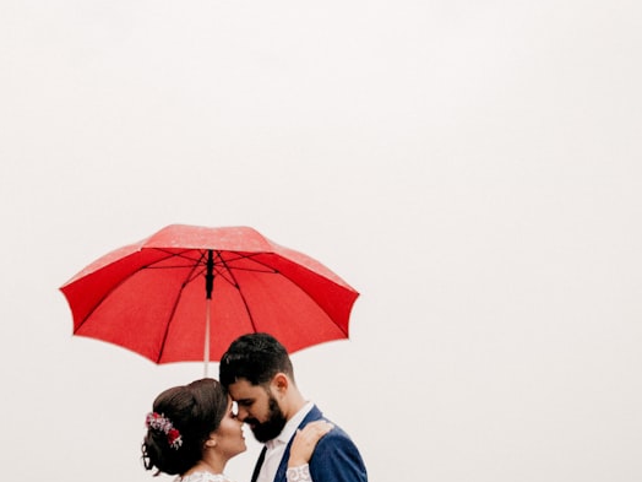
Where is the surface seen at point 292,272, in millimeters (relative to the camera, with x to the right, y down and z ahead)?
(-121, 134, 3955)

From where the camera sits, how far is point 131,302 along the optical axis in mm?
4196

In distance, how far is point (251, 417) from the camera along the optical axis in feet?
10.1

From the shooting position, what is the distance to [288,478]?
2911 millimetres

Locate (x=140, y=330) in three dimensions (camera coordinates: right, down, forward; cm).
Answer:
(-82, 41, 421)

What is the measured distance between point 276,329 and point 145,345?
0.60 meters

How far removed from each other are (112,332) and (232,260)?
0.63 m

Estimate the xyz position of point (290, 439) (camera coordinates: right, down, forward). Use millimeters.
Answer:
(-98, 642, 3066)

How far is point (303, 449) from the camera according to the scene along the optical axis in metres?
2.93

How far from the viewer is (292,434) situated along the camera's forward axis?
306cm

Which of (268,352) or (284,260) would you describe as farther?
(284,260)

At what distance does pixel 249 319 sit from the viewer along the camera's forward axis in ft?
13.8

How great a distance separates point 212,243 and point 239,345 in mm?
567

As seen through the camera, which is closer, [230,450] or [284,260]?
[230,450]

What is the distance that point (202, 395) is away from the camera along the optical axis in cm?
295

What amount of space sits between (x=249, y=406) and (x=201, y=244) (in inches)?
27.2

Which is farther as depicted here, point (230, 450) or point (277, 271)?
point (277, 271)

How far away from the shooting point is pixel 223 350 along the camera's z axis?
426cm

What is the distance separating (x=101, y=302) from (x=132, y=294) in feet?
0.49

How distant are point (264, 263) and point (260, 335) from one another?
3.25 feet

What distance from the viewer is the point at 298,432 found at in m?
3.01
